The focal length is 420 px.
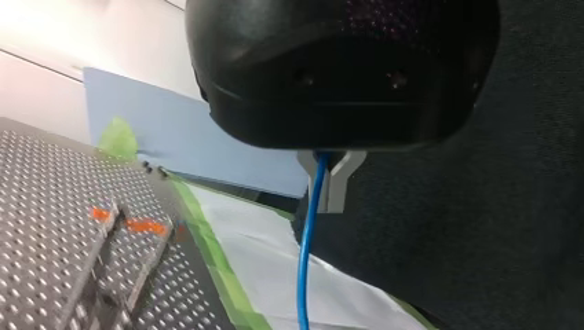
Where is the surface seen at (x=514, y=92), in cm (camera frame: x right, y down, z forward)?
(37.0, -14.5, 71.5)

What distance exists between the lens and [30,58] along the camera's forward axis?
1.075m

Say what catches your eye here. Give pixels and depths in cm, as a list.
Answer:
- white sheet (255, 253): 67.9 cm

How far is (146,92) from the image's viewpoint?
121.2cm

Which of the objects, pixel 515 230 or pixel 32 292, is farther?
pixel 515 230

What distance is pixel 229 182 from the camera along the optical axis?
3.092ft

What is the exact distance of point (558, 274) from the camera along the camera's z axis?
2.027ft

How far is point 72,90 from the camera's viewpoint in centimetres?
112.9

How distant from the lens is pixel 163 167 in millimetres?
858

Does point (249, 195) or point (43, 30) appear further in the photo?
point (43, 30)

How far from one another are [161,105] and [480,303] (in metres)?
0.929

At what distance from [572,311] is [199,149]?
0.811 meters

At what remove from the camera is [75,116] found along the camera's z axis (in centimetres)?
114.3

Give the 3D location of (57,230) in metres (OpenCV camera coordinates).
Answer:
(-0.257, 0.056, 0.451)

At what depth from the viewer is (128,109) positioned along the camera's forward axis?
3.419ft

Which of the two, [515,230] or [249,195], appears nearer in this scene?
[515,230]

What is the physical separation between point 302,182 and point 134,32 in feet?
2.153

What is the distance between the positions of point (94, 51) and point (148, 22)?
6.85 inches
